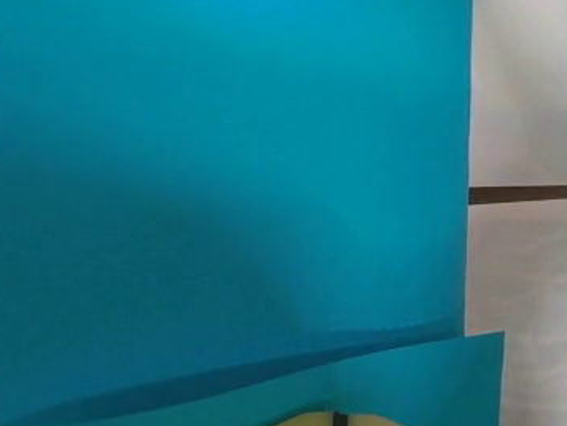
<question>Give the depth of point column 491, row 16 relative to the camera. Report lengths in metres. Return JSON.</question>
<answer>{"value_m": 0.147}</answer>
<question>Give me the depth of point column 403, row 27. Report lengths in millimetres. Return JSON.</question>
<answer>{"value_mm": 121}</answer>
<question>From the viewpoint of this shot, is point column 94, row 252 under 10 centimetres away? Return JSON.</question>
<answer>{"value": true}</answer>
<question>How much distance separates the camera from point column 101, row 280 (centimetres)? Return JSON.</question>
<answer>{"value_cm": 7.6}</answer>
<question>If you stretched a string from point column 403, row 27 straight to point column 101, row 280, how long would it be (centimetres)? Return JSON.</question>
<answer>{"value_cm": 7.7}</answer>
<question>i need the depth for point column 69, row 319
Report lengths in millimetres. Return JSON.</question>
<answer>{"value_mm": 74}</answer>
